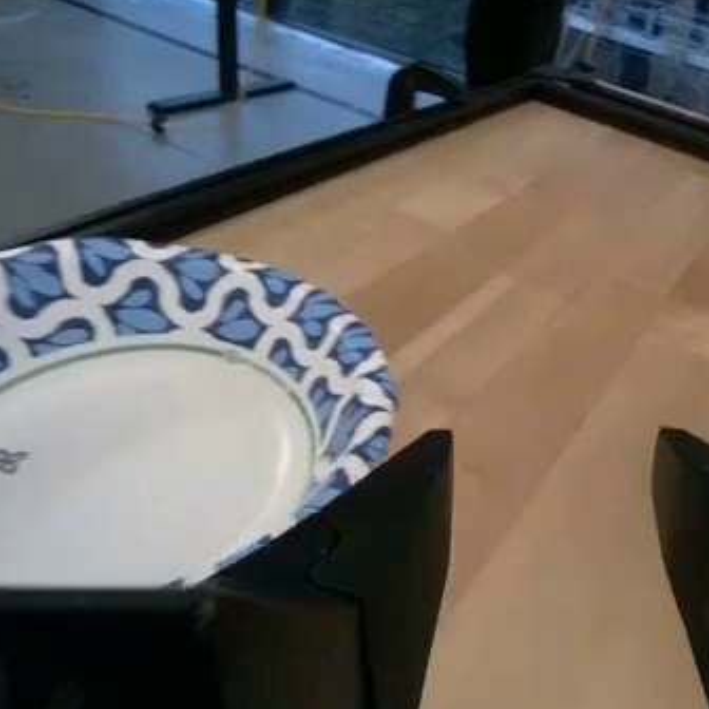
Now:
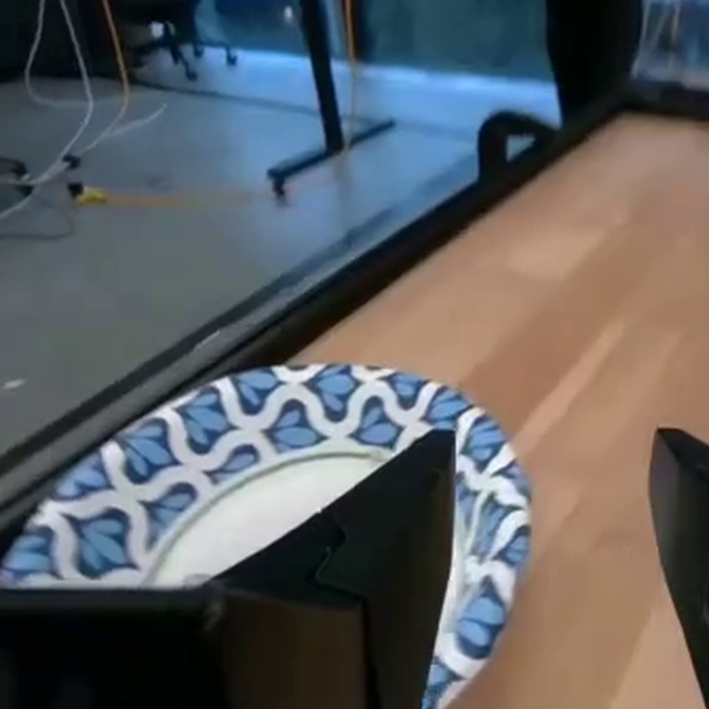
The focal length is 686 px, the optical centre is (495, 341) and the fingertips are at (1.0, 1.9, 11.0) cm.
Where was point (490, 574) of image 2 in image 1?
[343, 467]
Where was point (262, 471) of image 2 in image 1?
[95, 352]
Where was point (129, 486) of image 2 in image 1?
out of view
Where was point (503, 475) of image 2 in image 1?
[370, 378]
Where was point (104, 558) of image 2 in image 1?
out of view
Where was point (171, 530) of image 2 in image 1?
out of view
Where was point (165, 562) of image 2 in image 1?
out of view
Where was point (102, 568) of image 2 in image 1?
out of view
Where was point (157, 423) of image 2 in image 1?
out of view
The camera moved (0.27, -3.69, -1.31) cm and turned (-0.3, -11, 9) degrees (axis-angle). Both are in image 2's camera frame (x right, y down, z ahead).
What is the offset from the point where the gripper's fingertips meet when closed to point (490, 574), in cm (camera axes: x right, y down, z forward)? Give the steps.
In image 1: (343, 467)
Lens distortion: small
Without the rotation = (343, 467) rotated by (0.3, 11, -9) degrees = (497, 472)
Disparity in y = 472 - 574 = -102 px
Pixels from centre = 472 - 341 = 131 px
Depth = (focal length · move down - pixels from centre · move ahead) / disparity = (686 · (-3.69) - 131 · (-1.31)) / (-102) = (-2531.34 - (-171.61)) / (-102) = -2359.73 / (-102) = 23.1 cm
Right of the camera = (x - centre x) · depth / focal length = (490 - 495) · 23.1 / 686 = -0.2 cm
Down from the camera = (y - centre y) · depth / focal length = (574 - 341) · 23.1 / 686 = 7.8 cm
Offset = (right, down, depth) - fingertips = (-0.2, 7.8, 23.1) - (1.0, 1.9, 11.0) = (-1.2, 5.9, 12.1) cm
Is that point where the fingertips would close? no
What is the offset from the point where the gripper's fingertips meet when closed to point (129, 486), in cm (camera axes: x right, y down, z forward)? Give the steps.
In image 1: out of view, so can't triangulate
Depth ≈ 28.2 cm
Right of the camera ≈ -15.2 cm
Down from the camera ≈ 6.0 cm
Offset = (right, down, depth) - fingertips = (-15.2, 6.0, 28.2) - (1.0, 1.9, 11.0) = (-16.2, 4.1, 17.2) cm
Is that point where the fingertips would close? no
